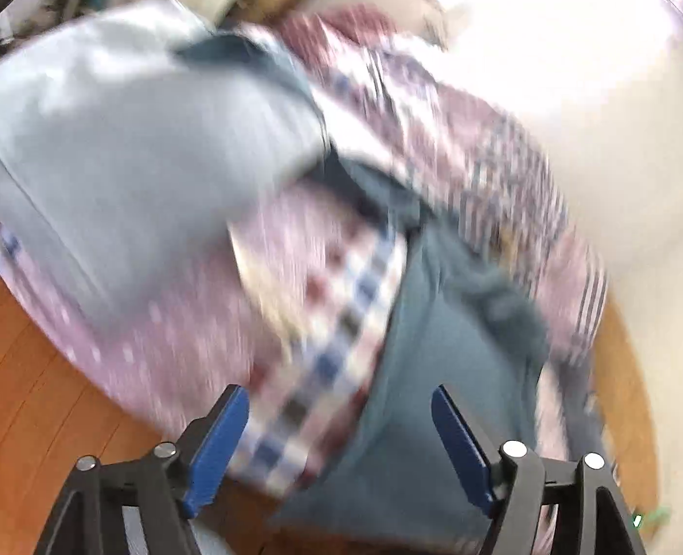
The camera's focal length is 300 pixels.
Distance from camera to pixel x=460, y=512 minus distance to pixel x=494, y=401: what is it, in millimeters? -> -131 mm.
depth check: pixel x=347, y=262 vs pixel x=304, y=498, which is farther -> Pixel x=347, y=262.
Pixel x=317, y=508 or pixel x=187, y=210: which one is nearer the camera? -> Pixel x=187, y=210.
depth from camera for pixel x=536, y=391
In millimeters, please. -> 577 mm.
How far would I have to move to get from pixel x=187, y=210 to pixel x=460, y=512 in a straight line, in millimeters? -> 485 mm.
